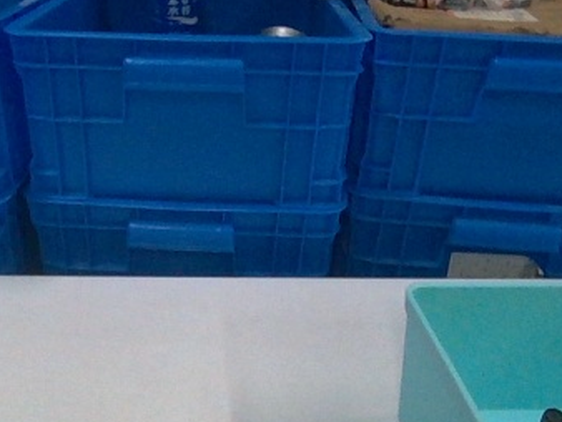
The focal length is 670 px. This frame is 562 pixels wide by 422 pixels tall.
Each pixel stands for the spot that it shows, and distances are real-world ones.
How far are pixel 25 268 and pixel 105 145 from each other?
0.17m

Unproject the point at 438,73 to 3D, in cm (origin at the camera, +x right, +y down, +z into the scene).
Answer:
(14.0, -12.3, 64.7)

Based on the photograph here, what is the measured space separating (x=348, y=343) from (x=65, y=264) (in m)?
0.31

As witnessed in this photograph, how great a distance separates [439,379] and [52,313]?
1.087 feet

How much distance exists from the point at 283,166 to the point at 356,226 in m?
0.12

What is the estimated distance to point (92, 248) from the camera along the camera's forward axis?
0.66 meters

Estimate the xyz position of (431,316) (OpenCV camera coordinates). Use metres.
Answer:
(0.095, 0.068, 0.440)

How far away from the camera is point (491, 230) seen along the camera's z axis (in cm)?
69.8

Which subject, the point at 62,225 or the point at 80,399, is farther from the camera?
the point at 62,225

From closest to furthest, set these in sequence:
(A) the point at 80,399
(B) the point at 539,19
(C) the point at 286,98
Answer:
(A) the point at 80,399 < (C) the point at 286,98 < (B) the point at 539,19

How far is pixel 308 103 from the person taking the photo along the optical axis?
61.3 centimetres

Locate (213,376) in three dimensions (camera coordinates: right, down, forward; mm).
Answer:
(-50, 124, 494)

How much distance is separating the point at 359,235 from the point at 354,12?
23.7 centimetres

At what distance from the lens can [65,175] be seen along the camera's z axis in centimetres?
62.8

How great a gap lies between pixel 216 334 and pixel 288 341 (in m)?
0.06

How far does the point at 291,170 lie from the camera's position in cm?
64.1

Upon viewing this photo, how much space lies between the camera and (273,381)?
1.622 feet

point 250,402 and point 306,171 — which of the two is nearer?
point 250,402

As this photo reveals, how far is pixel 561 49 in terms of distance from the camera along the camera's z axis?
633 millimetres

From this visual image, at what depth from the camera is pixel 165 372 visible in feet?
1.62

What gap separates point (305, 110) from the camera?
2.019ft

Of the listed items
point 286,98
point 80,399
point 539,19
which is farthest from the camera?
point 539,19

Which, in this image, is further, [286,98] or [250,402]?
[286,98]
